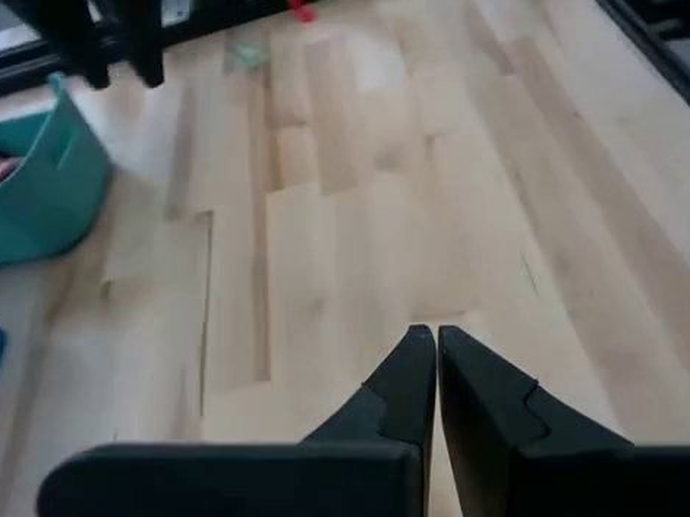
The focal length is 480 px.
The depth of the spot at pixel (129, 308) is 35.1 centimeters.
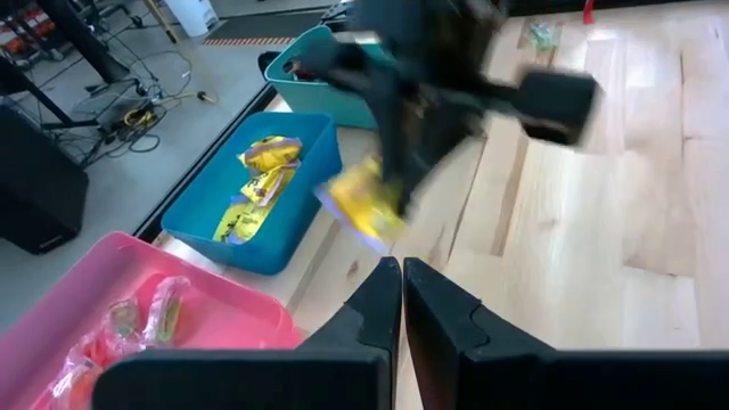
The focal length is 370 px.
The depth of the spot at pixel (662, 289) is 26.4 centimeters.
